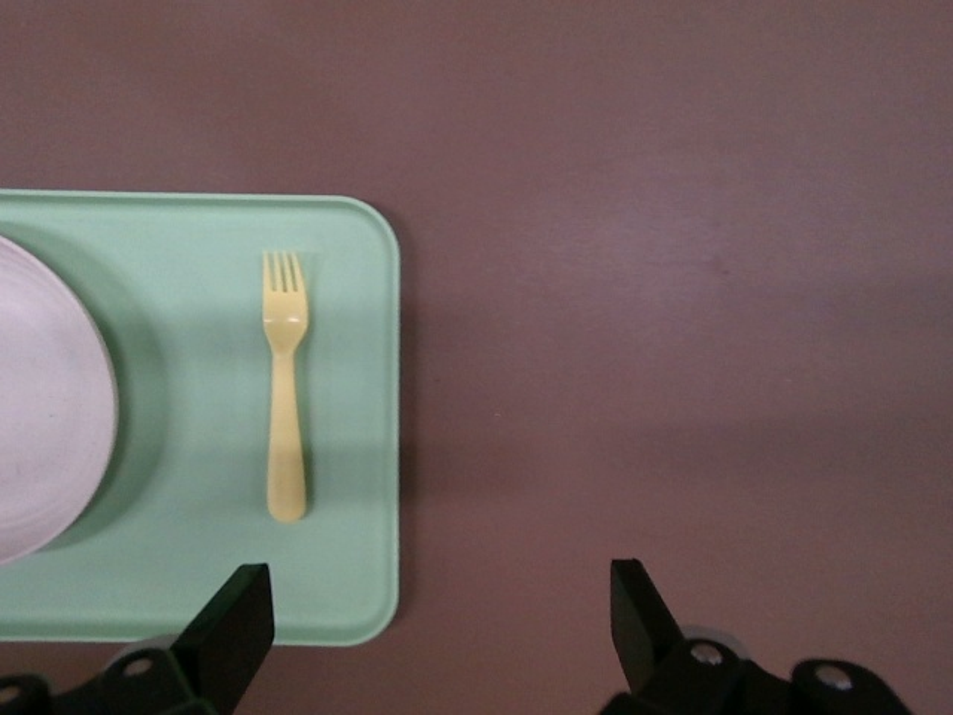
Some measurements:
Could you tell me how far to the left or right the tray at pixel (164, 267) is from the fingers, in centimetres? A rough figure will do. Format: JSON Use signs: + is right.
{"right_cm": -17}

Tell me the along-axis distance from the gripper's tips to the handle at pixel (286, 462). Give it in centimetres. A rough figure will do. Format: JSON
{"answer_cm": 17}

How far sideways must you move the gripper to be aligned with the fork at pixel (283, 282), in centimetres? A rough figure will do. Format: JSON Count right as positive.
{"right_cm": -10}

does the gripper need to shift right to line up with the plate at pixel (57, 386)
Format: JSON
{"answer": false}

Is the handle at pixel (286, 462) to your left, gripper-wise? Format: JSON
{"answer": true}

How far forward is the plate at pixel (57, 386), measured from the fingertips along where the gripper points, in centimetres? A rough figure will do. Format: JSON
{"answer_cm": 17}

